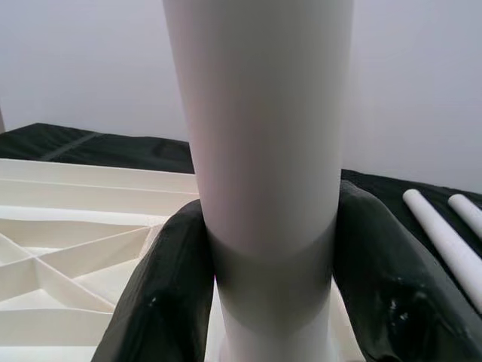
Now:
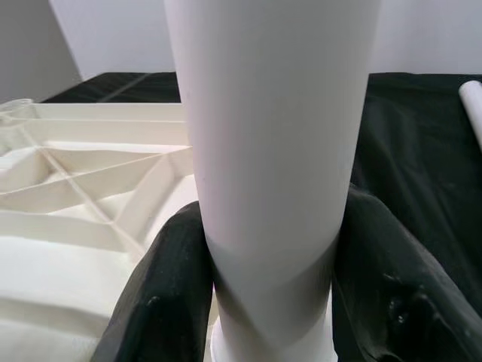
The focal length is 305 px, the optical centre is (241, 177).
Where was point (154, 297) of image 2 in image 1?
on the gripper
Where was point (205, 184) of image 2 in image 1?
moved
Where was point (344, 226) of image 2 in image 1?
on the gripper
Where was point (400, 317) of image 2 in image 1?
on the gripper
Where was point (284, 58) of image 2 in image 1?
out of view
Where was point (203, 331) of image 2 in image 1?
on the gripper
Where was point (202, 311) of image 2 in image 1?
on the gripper
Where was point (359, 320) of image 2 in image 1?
on the gripper
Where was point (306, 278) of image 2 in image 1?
on the gripper
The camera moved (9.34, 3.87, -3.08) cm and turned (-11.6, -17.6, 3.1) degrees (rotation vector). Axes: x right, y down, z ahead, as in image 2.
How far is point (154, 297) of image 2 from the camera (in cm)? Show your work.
Same point in image 1: it moves with the camera, so can't triangulate
Depth by eye ≈ 5.6 cm
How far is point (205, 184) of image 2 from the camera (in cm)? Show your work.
Same point in image 1: it moved, so can't triangulate
Depth by eye ≈ 6.3 cm
